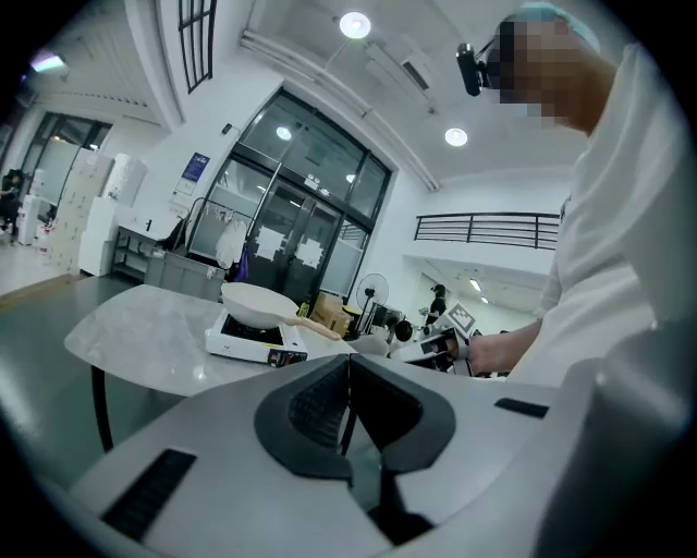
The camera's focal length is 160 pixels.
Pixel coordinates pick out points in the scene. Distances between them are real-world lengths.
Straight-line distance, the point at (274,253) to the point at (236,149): 2.11 m.
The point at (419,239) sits 4.40 m from the camera.
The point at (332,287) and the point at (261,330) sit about 3.33 m from each other.
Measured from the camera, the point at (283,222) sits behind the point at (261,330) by 2.47 m.
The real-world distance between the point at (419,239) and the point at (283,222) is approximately 3.57 m.
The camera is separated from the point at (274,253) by 3.04 m.
